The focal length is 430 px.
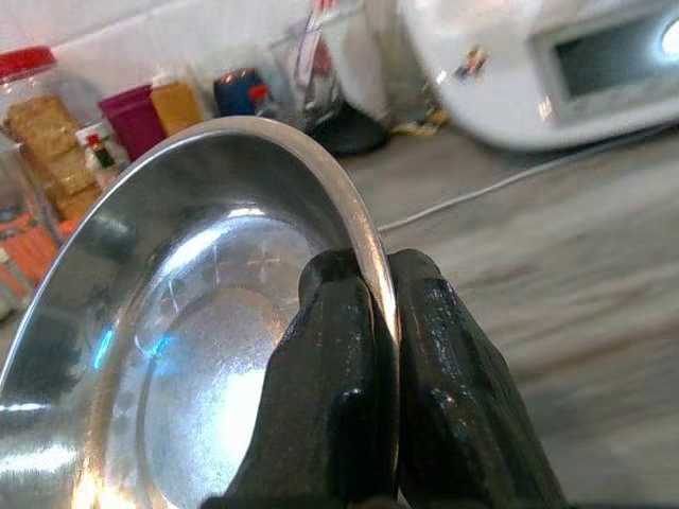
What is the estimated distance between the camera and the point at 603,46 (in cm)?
30.7

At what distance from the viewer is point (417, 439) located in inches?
2.47

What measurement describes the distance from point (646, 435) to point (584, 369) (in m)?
0.031

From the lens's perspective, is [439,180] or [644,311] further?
[439,180]

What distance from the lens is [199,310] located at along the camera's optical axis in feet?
0.530

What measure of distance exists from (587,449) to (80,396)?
0.603 ft

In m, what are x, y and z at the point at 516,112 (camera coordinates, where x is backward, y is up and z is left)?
(-0.318, 0.101, -0.130)

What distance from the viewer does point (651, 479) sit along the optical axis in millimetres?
128

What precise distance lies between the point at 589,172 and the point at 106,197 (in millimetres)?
297

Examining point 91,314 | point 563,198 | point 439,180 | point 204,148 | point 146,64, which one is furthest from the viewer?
point 146,64

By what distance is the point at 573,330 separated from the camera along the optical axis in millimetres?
184

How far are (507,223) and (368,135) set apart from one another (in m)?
0.261

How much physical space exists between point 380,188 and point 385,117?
17.0 cm

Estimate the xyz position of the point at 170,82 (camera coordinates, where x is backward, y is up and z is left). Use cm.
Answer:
(-52.2, 20.4, 20.6)

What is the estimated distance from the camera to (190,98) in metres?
0.539

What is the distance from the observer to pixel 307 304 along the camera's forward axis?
0.079m

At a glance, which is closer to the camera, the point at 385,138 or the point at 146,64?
the point at 385,138

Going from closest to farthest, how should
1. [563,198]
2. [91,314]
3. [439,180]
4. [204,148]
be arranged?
[204,148] < [91,314] < [563,198] < [439,180]

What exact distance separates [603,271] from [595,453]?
0.329 feet

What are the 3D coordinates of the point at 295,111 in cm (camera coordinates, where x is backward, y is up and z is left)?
(-55.8, 17.9, 5.8)

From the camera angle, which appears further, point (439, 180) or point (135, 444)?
point (439, 180)

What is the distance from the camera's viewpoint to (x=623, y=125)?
296 mm

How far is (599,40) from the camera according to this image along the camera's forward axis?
308 millimetres
